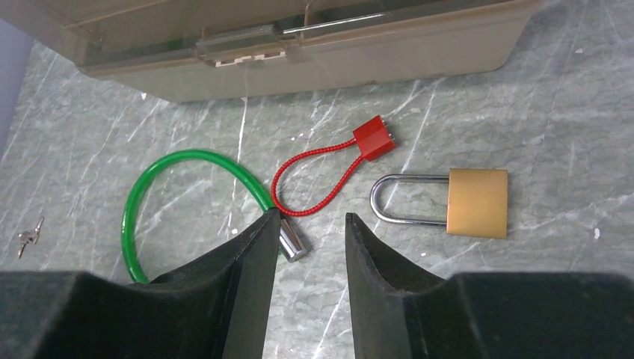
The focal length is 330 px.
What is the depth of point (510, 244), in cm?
26.4
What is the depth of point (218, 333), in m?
0.065
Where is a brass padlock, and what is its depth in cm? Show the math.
Pixel: (478, 186)
Edge pixels: (370, 199), (506, 204)
Apparent size = sqrt((506 - 370)**2 + (204 - 199)**2) = 136 px
Real size ~ 11.2 cm
Distance from the camera = focal length * real size / apparent size = 330 * 11.2 / 136 = 27.2 cm
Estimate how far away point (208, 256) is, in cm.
9.1
